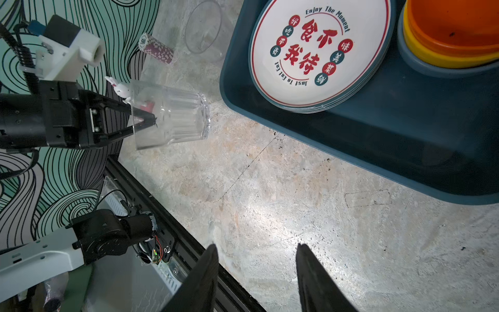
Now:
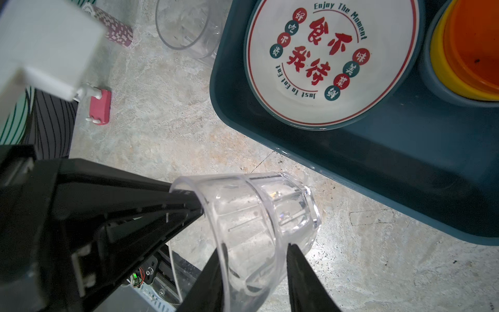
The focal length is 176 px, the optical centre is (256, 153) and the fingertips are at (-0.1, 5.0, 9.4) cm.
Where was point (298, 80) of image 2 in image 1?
[292, 72]
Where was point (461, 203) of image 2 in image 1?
[458, 177]
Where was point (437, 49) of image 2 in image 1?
[405, 27]
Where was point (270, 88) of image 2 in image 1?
[270, 80]
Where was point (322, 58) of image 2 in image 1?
[312, 51]
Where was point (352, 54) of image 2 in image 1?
[337, 45]
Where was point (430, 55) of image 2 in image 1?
[403, 35]
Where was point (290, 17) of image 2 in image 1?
[287, 23]
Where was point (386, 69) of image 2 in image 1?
[366, 52]
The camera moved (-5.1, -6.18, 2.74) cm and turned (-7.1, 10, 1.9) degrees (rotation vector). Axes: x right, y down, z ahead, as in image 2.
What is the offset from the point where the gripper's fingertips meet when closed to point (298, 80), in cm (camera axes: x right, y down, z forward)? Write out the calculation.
In image 1: (292, 72)
Lens distortion: small
Corrected for the turn = (292, 72) rotated by (7.1, -10, -1.9) degrees = (259, 45)
Disparity in x = 259 - 298 = -39 px
Pixels from centre = 259 - 256 = 3 px
Depth = (focal length * move right - pixels from centre * move ahead) / disparity = (176 * (-5.1) - 3 * 2.74) / (-39) = (-897.6 - 8.22) / (-39) = -905.82 / (-39) = 23.2 cm
Right of the camera ≈ 5.5 cm
Down from the camera ≈ -9.0 cm
From the fingertips = (right, down, depth) - fingertips = (5.5, -9.0, 23.2) - (-0.1, 5.0, 9.4) = (5.6, -14.0, 13.8) cm
Between the fingers? no
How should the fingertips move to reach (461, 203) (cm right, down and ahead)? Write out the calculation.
In image 1: (458, 177)
Lens distortion: small
Corrected for the turn = (458, 177) rotated by (7.1, -10, -1.9) degrees = (398, 148)
Disparity in x = 398 - 461 = -63 px
Pixels from centre = 398 - 256 = 142 px
Depth = (focal length * move right - pixels from centre * move ahead) / disparity = (176 * (-5.1) - 142 * 2.74) / (-63) = (-897.6 - 389.08) / (-63) = -1286.68 / (-63) = 20.4 cm
Right of the camera ≈ 24.0 cm
Down from the camera ≈ 5.5 cm
From the fingertips = (right, down, depth) - fingertips = (24.0, 5.5, 20.4) - (-0.1, 5.0, 9.4) = (24.1, 0.5, 11.0) cm
Between the fingers? no
